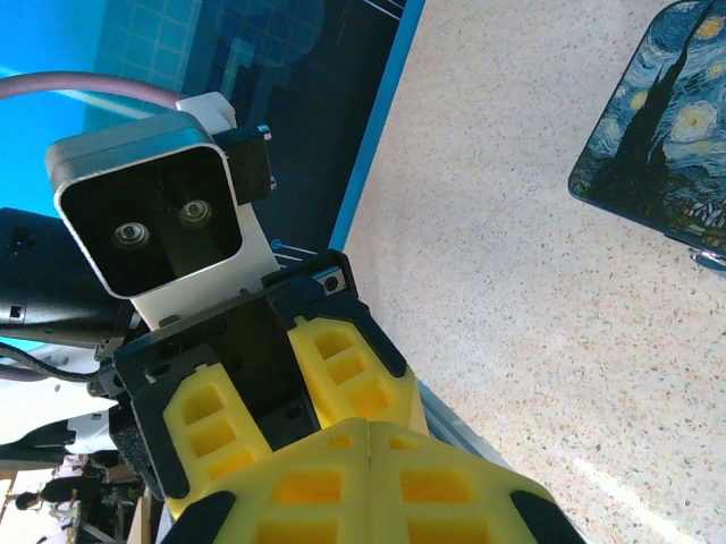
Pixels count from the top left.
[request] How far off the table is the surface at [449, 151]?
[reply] 0.0 centimetres
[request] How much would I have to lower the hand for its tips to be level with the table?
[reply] 28.5 centimetres
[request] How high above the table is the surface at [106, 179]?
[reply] 34.3 centimetres
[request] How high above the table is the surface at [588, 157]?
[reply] 7.5 centimetres
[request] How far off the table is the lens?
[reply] 33.9 centimetres
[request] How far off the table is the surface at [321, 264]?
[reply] 26.6 centimetres
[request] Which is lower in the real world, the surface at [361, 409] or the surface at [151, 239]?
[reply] The surface at [361, 409]
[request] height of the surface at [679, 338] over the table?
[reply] 0.0 centimetres
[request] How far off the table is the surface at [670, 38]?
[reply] 7.5 centimetres
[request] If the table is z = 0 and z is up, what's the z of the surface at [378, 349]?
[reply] 26.7 centimetres
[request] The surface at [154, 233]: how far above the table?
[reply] 33.0 centimetres
